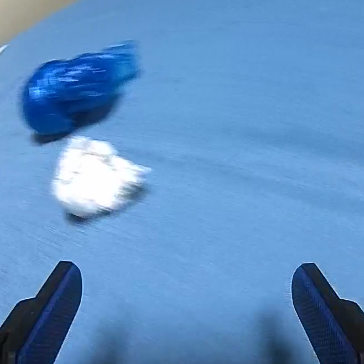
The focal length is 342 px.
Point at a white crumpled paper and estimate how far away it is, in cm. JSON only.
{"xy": [98, 183], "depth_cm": 21.3}
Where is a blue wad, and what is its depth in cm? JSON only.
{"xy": [76, 96], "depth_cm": 27.9}
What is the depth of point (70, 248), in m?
0.231
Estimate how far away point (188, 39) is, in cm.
36.2
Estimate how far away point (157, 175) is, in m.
0.247
